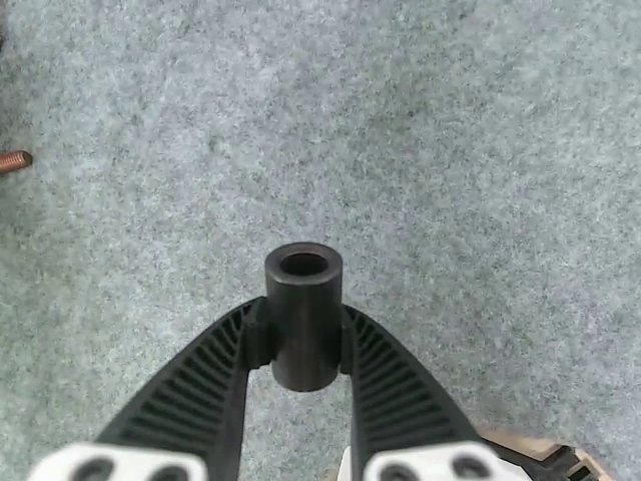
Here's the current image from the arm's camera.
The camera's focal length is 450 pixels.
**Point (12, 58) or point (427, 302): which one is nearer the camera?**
Closer: point (427, 302)

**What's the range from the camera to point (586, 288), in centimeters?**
The camera is 21.8 centimetres from point (586, 288).

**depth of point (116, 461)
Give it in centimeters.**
About 7.3 centimetres from the camera.

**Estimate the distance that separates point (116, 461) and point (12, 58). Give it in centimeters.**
Just about 29.7 centimetres.

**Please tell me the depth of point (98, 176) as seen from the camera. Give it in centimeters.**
Looks like 26.2 centimetres.

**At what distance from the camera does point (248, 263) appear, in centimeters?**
Roughly 24.6 centimetres from the viewpoint.

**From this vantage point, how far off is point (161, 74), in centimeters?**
The camera is 25.8 centimetres from point (161, 74).

